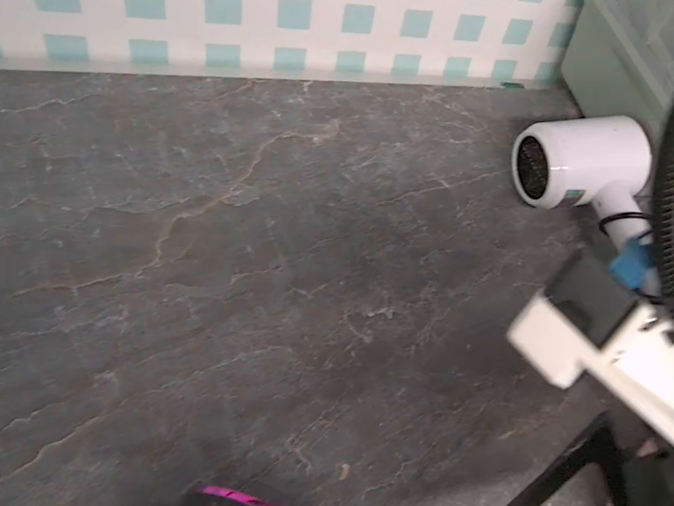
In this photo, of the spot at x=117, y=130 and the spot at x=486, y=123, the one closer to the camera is the spot at x=117, y=130.
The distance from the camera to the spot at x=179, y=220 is 45.6 cm.
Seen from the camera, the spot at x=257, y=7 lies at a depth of 53.8 cm.
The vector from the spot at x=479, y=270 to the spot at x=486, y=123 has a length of 17.1 cm.
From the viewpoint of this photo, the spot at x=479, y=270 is 46.9 cm away.
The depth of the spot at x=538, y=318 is 21.7 cm.
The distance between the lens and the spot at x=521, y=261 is 47.9 cm.
